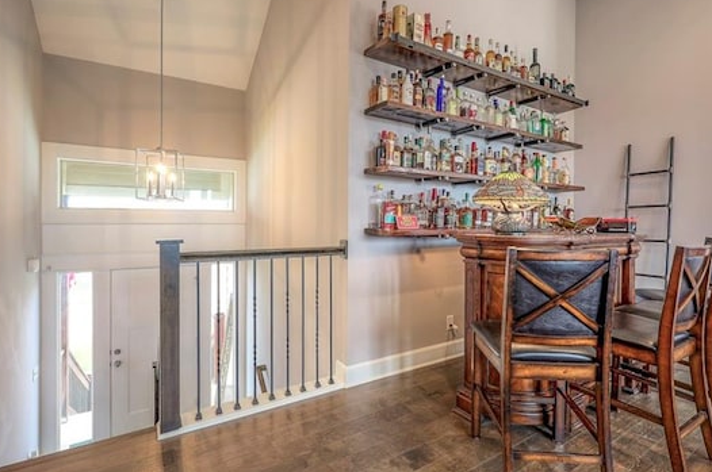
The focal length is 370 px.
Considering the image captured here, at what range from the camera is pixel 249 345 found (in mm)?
5196

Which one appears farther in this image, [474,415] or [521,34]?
[521,34]

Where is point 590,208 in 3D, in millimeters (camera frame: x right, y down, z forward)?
(2501, -291, 3836)

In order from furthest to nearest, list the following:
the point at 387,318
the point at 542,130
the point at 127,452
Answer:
the point at 542,130 > the point at 387,318 > the point at 127,452

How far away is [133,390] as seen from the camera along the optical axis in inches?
194

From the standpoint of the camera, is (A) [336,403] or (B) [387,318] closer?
(A) [336,403]

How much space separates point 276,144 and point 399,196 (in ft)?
5.93

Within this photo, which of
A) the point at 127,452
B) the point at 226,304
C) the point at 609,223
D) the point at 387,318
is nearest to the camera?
the point at 127,452

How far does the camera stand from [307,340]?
10.5ft

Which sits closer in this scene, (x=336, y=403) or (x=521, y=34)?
(x=336, y=403)

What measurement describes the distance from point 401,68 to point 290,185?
153 cm

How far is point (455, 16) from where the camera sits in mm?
2940

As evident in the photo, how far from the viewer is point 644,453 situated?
170 cm

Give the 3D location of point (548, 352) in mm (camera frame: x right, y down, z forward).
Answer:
(736, 441, 1397)

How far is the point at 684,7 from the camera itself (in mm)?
3120

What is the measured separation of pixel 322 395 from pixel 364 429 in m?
0.48

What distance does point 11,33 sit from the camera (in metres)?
3.17

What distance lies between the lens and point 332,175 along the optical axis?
2.73 m

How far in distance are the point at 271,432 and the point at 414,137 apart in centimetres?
212

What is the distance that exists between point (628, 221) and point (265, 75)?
3.86m

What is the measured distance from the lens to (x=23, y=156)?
11.7 ft

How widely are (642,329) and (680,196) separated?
241 cm

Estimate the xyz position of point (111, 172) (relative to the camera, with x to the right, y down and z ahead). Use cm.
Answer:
(-298, -79, 464)
